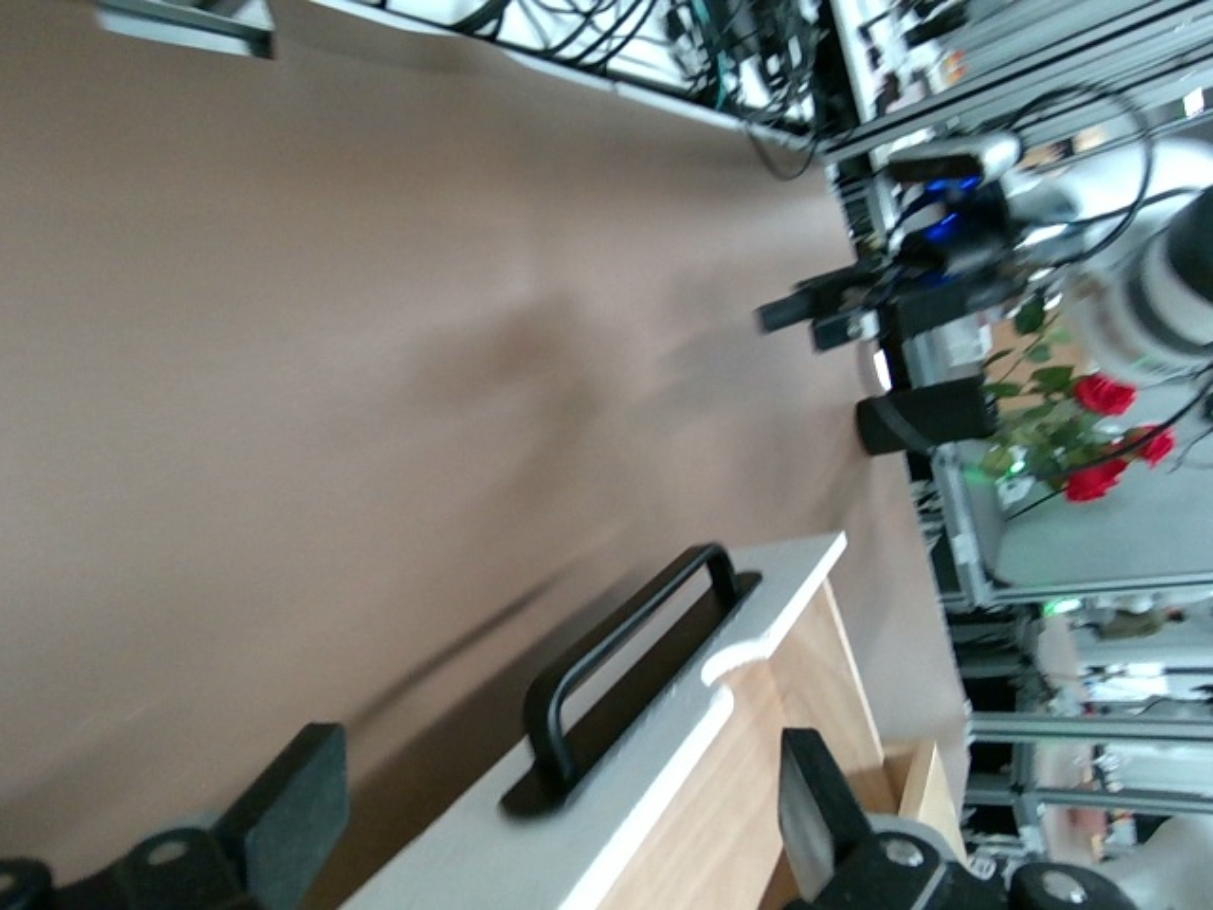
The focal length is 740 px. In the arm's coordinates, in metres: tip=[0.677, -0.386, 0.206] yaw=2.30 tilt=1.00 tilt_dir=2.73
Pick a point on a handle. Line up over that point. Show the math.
Handle: pixel (582, 658)
Where the gripper would land: (148, 714)
Error right in the picture: about 0.103 m
Error up in the picture: about 0.019 m
Picture right, in the arm's axes = (cos(yaw), sin(yaw)) = (cos(2.30), sin(2.30)) = (-0.666, 0.746)
Picture up, in the arm's axes = (-sin(yaw), cos(yaw)) = (-0.746, -0.666)
Move = error right * picture right + error up * picture up = 0.103 * (-0.666, 0.746) + 0.019 * (-0.746, -0.666) = (-0.083, 0.064) m
Target = tip + move = (0.677, -0.386) + (-0.083, 0.064) = (0.594, -0.322) m
Length of the move = sqrt((-0.083)^2 + 0.064^2) = 0.105 m
Lined up to begin with (within 0.02 m)? 0.105 >= 0.02, so no
